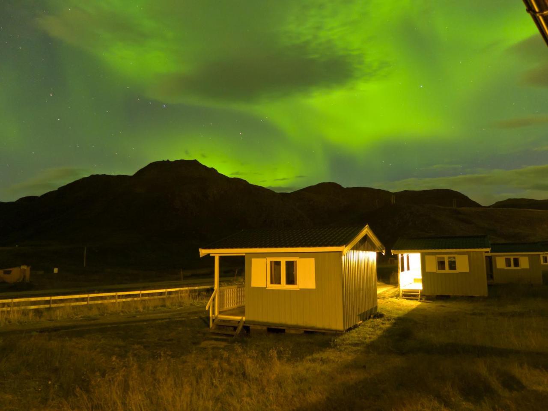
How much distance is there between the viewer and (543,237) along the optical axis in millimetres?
77938

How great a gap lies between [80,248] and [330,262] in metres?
63.4

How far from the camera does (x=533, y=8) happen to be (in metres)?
4.11

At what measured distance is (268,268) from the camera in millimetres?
15664

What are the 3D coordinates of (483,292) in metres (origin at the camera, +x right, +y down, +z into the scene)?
(13.11, 5.44, 23.42)

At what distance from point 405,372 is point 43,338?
12.6 meters

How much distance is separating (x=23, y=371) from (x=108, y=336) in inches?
251

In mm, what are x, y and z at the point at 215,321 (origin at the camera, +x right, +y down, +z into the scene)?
(-2612, 5215, 16891)

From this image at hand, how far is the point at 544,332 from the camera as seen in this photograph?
12875mm

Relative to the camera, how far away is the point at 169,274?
50.5 m

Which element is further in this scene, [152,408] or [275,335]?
[275,335]

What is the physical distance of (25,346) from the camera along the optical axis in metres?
11.1

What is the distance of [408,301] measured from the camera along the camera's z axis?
2370cm

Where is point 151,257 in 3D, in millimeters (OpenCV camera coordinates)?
(-23299, 9881, 71250)

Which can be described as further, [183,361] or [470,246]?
[470,246]

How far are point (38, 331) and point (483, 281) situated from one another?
2449cm

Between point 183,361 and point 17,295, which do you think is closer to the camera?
point 183,361

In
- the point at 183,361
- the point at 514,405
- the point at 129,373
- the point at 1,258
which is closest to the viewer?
the point at 514,405

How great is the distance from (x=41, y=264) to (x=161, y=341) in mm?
47487

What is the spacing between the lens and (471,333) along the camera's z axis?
42.9 ft

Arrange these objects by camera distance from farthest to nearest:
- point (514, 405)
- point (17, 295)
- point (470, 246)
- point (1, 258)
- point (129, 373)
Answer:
point (1, 258) → point (17, 295) → point (470, 246) → point (129, 373) → point (514, 405)

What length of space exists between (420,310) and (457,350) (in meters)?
9.56

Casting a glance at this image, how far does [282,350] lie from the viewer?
12102 millimetres
